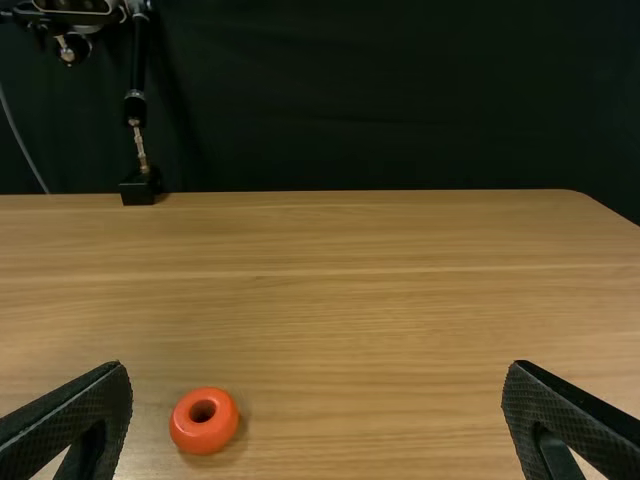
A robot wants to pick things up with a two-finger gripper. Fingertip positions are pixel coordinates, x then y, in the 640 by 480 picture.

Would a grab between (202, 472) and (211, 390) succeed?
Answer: Yes

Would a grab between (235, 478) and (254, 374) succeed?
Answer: No

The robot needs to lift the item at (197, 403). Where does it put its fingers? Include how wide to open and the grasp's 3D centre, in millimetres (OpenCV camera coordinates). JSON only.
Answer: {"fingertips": [[154, 446], [253, 411]], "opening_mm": 65, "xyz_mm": [-71, 124, 256]}

